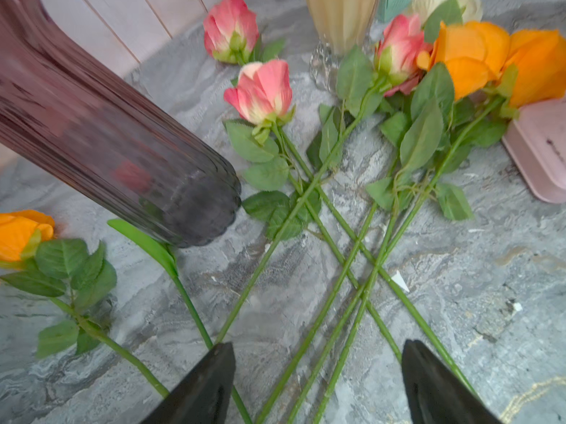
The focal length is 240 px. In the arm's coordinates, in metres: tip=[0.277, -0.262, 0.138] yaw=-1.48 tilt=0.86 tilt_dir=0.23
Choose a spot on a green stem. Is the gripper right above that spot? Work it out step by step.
Green stem: at (96, 332)
Where the gripper would land: (340, 330)
Error right in the picture ≈ -0.232 m
Error up in the picture ≈ -0.003 m
Picture right, in the arm's axes = (cos(yaw), sin(yaw)) = (cos(-1.48), sin(-1.48)) = (0.091, -0.996)
Picture up, in the arm's axes = (-sin(yaw), cos(yaw)) = (0.996, 0.091)
Move = error right × picture right + error up × picture up = -0.232 × (0.091, -0.996) + (-0.003) × (0.996, 0.091) = (-0.024, 0.231) m
New position = tip + move = (0.277, -0.262) + (-0.024, 0.231) = (0.253, -0.031) m
Length of the move = √((-0.024)² + 0.231²) = 0.232 m
Lined up (within 0.02 m)? 0.232 ≥ 0.02, so no
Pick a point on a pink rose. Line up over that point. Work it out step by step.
Pink rose: at (230, 27)
Where the gripper would land: (340, 330)
Error right in the picture ≈ -0.120 m
Error up in the picture ≈ 0.321 m
Picture right, in the arm's axes = (cos(yaw), sin(yaw)) = (cos(-1.48), sin(-1.48)) = (0.091, -0.996)
Picture up, in the arm's axes = (-sin(yaw), cos(yaw)) = (0.996, 0.091)
Move = error right × picture right + error up × picture up = -0.120 × (0.091, -0.996) + 0.321 × (0.996, 0.091) = (0.309, 0.149) m
New position = tip + move = (0.277, -0.262) + (0.309, 0.149) = (0.586, -0.113) m
Length of the move = √(0.309² + 0.149²) = 0.343 m
Already lined up (within 0.02 m)? 0.343 ≥ 0.02, so no
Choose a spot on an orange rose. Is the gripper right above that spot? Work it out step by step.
Orange rose: at (472, 46)
Where the gripper would land: (340, 330)
Error right in the picture ≈ 0.125 m
Error up in the picture ≈ 0.211 m
Picture right, in the arm's axes = (cos(yaw), sin(yaw)) = (cos(-1.48), sin(-1.48)) = (0.091, -0.996)
Picture up, in the arm's axes = (-sin(yaw), cos(yaw)) = (0.996, 0.091)
Move = error right × picture right + error up × picture up = 0.125 × (0.091, -0.996) + 0.211 × (0.996, 0.091) = (0.222, -0.105) m
New position = tip + move = (0.277, -0.262) + (0.222, -0.105) = (0.499, -0.367) m
Length of the move = √(0.222² + (-0.105)²) = 0.246 m
Lined up (within 0.02 m)? 0.246 ≥ 0.02, so no
